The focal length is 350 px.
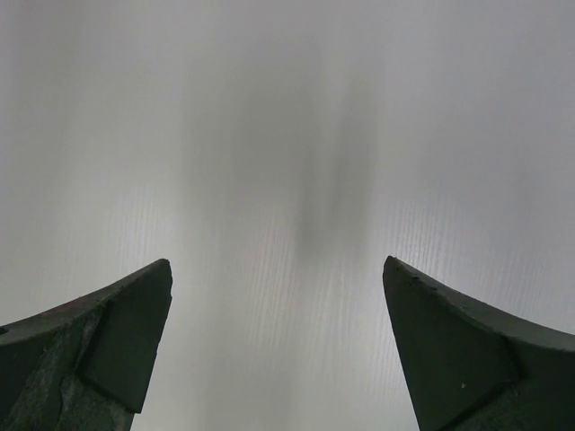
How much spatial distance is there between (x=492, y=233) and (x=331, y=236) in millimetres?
125

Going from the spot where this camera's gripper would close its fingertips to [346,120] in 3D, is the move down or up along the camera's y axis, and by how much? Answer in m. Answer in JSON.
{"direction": "up", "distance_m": 0.099}

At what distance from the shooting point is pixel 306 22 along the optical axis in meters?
0.29

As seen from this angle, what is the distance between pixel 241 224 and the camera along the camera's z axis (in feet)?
1.00

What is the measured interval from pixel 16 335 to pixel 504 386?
99 mm

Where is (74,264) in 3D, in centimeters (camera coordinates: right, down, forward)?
(-20.4, 4.4, 33.4)

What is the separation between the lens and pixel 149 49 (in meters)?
0.31

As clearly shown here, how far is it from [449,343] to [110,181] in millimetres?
317

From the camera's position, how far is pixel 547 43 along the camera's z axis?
0.26 meters

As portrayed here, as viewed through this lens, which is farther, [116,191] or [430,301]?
[116,191]

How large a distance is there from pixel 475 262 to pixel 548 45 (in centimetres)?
17.0

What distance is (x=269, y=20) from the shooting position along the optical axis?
0.29m

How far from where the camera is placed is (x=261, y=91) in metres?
0.30

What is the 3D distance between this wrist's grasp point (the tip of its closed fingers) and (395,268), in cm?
4.7

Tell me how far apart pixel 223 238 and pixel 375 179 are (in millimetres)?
138

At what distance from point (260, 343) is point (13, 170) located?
29.2 centimetres

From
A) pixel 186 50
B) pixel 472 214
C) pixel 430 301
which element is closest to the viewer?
pixel 430 301

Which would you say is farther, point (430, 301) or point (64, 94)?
point (64, 94)

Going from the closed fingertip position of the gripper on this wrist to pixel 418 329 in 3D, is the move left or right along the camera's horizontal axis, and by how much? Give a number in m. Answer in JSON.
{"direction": "right", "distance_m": 0.046}

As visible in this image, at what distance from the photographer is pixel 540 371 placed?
0.197 ft

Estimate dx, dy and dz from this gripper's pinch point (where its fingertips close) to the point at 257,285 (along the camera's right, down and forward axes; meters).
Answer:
(-0.022, 0.038, 0.155)

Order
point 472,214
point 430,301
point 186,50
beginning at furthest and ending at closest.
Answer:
point 186,50 > point 472,214 > point 430,301

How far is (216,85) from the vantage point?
302 mm

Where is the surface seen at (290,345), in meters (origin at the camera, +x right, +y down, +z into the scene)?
(0.003, 0.109, 0.302)

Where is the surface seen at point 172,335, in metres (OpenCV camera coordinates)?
(-0.104, 0.107, 0.320)

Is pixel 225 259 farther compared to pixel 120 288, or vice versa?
pixel 225 259

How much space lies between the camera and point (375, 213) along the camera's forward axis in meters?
0.28
